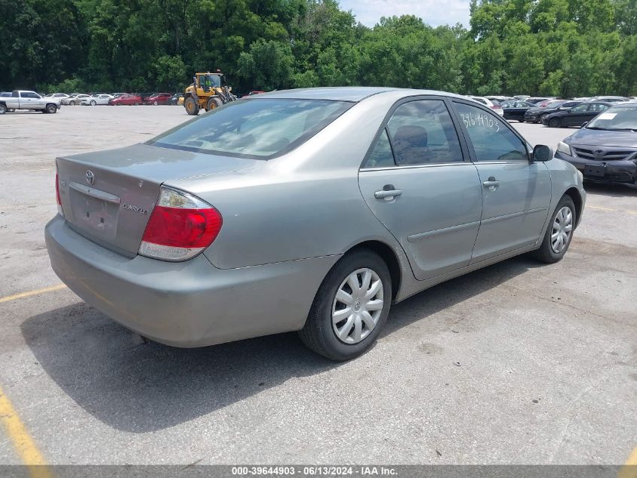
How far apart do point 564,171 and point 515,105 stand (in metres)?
33.4

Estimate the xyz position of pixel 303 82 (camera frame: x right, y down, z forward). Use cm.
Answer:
(-162, -1717, 6081)

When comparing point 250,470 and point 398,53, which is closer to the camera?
point 250,470

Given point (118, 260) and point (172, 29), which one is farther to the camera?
point (172, 29)

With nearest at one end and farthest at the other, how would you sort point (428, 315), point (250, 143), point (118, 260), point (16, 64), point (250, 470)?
1. point (250, 470)
2. point (118, 260)
3. point (250, 143)
4. point (428, 315)
5. point (16, 64)

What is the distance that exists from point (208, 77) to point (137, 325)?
37.5 m

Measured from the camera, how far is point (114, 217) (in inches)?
119

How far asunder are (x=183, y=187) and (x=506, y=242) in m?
2.96

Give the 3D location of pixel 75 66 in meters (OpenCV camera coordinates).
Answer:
(-33.19, -23.46, 75.41)

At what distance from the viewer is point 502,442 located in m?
2.71

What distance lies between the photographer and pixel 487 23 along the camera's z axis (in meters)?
74.3

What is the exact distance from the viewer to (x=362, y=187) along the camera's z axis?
334 centimetres

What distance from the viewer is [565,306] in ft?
14.6

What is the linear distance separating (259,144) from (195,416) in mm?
1618

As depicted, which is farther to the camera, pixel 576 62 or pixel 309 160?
pixel 576 62

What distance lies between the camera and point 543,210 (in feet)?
16.5

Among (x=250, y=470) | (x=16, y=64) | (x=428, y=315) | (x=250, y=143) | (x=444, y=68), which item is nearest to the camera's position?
(x=250, y=470)

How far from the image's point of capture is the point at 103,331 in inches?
149

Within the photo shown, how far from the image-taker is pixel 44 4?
235 ft

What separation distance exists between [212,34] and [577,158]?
6251 centimetres

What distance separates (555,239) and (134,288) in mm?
4239

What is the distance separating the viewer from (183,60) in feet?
223

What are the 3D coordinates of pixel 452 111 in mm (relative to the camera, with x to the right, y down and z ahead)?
(1033, -984, 4270)
